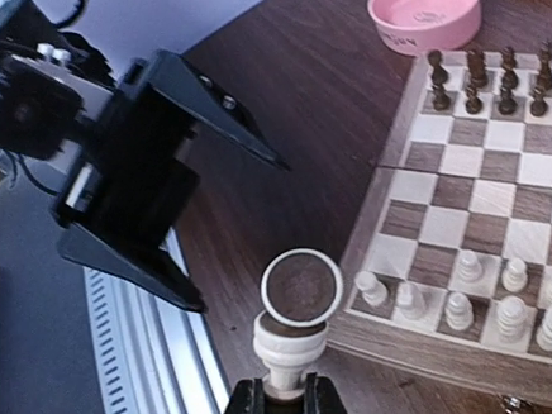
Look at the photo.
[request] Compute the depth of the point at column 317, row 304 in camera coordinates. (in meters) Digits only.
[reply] 0.082
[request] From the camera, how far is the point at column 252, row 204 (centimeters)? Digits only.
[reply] 41.2
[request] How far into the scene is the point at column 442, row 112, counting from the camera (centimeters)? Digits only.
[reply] 33.8
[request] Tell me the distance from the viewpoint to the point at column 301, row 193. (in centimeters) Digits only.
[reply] 39.3
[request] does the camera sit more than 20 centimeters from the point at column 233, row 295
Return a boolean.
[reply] true
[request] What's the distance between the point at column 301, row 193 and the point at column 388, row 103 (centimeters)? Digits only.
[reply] 12.4
